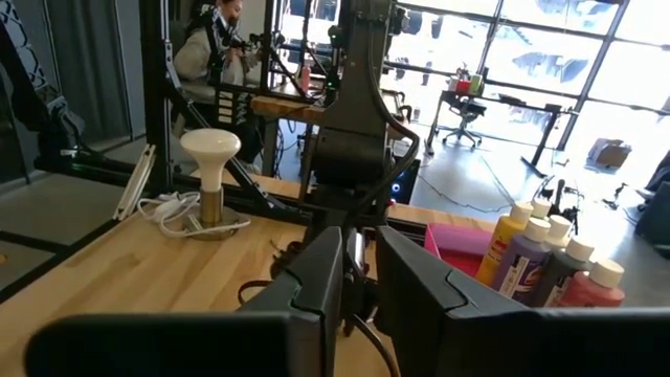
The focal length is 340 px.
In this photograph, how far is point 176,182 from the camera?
71.5 cm

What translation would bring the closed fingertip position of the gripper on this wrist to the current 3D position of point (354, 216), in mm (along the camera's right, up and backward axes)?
(8, -8, -188)

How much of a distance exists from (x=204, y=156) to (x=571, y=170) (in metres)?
4.363

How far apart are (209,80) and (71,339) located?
1912mm

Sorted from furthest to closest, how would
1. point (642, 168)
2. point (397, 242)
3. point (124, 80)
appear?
point (642, 168) → point (124, 80) → point (397, 242)

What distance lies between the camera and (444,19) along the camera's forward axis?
3.811 metres

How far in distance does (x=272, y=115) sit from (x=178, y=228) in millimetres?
1162

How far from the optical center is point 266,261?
55.7cm

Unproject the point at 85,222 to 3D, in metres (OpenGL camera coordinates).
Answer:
(-1.448, -0.219, -1.971)

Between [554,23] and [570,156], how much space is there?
59.40 inches

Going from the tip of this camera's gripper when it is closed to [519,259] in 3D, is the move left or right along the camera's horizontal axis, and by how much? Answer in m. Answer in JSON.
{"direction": "right", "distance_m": 0.242}

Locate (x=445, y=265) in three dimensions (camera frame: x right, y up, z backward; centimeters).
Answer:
(2.5, -1.8, -7.7)

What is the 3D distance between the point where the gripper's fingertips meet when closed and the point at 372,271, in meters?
0.484

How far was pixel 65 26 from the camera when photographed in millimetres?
2487

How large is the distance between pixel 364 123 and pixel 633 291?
2689 mm

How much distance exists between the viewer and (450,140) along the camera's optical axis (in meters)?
4.600

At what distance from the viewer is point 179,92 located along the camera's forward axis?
2.006ft

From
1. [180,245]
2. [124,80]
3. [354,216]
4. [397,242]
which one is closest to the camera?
[397,242]

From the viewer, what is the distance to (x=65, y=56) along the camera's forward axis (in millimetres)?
2541

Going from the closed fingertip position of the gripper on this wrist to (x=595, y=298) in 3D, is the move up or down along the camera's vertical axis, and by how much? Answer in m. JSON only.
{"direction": "down", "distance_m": 0.110}

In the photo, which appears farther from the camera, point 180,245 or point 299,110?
point 299,110

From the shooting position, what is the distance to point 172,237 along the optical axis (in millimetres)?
574

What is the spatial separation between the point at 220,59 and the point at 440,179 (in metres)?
2.342

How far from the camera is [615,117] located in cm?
374.9

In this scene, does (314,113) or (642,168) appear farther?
(642,168)

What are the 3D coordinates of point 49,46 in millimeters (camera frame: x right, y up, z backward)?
(-2014, 984, -2395)
